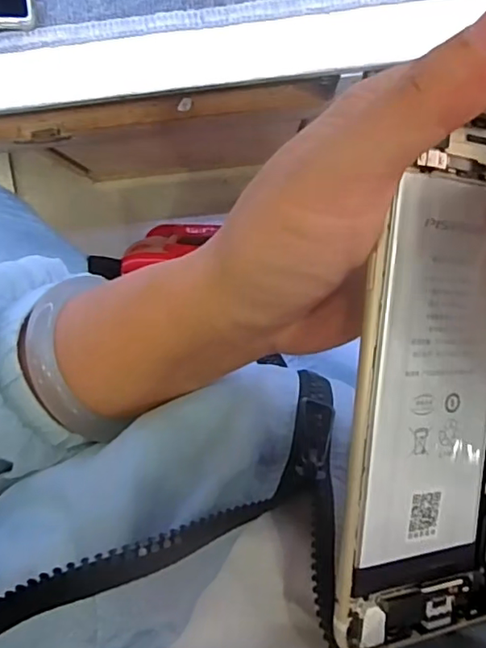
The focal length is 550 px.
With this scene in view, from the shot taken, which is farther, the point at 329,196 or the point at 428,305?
the point at 428,305

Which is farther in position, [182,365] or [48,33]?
[48,33]

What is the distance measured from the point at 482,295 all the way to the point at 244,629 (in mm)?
124

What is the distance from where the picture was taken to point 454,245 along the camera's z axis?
15.7 cm

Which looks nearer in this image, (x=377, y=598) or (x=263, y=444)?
(x=377, y=598)

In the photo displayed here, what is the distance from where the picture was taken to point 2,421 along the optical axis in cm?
20.7

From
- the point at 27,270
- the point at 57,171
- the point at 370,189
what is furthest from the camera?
the point at 57,171

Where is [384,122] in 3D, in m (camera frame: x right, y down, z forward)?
(0.032, -0.045, 0.122)

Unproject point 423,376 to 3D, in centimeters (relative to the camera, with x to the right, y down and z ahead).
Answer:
(5.2, 1.5, 15.9)

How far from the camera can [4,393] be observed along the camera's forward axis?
0.209 m

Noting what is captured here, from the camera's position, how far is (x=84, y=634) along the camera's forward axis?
0.426ft

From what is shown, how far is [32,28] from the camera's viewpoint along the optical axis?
38.7 cm

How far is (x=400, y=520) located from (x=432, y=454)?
0.021 metres

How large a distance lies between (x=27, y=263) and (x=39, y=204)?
2.819ft

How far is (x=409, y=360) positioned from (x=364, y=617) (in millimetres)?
74

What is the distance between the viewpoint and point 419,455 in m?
0.164

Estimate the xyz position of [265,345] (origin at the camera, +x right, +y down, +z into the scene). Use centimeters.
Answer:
(0.7, 0.7, 18.0)

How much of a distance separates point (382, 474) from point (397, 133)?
0.302ft

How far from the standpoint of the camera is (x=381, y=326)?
0.150 meters

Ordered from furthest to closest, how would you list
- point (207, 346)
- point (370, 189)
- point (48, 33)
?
point (48, 33), point (207, 346), point (370, 189)

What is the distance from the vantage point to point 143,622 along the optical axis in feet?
0.462

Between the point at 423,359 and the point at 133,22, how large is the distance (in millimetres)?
352

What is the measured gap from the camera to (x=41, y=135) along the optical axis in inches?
19.14
